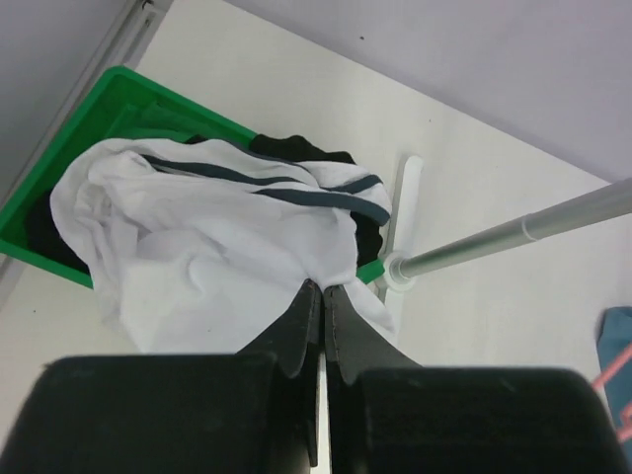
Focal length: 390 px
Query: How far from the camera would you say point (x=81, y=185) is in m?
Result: 0.402 m
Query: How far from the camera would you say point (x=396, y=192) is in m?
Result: 0.581 m
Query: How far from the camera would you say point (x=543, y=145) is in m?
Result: 0.697 m
